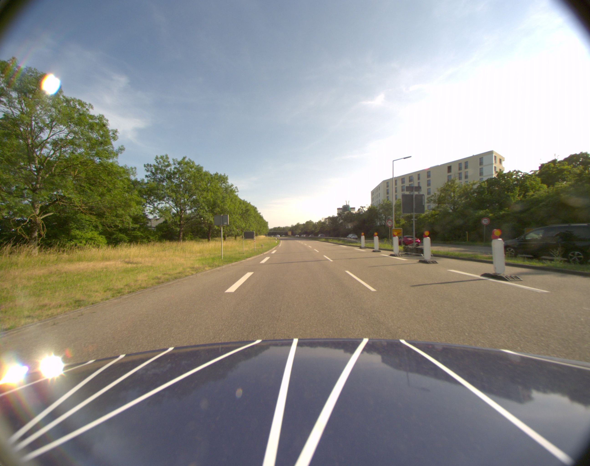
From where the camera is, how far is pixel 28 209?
10.6 m

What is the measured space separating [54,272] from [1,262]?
2895 mm

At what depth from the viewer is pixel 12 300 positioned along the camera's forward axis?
560 centimetres

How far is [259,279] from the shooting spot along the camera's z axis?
7.81 metres

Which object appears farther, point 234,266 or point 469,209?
point 469,209

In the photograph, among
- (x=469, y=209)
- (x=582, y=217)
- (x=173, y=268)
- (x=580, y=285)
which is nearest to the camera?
(x=580, y=285)

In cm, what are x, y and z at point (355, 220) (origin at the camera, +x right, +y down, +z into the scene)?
(1736, -442, 6095)

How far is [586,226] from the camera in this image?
1741 centimetres

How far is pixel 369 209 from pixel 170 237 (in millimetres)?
44347

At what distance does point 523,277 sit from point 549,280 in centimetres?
56

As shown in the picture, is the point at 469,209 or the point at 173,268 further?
the point at 469,209

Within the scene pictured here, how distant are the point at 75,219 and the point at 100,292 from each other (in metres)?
15.9

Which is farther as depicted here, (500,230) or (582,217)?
(500,230)

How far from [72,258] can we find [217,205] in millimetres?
14933

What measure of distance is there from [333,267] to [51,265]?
1279 cm

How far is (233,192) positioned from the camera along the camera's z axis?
3700 cm

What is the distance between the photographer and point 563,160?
34987mm

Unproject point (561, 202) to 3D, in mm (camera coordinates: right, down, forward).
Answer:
(23192, -2830, 18106)

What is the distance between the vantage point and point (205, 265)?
10654mm

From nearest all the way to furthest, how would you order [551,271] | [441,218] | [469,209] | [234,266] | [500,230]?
[551,271] → [234,266] → [500,230] → [469,209] → [441,218]

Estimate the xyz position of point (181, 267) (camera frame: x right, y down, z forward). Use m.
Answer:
(-5.78, 1.61, 10.46)

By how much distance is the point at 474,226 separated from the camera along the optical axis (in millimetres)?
24424

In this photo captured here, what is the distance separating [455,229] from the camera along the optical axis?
88.7ft
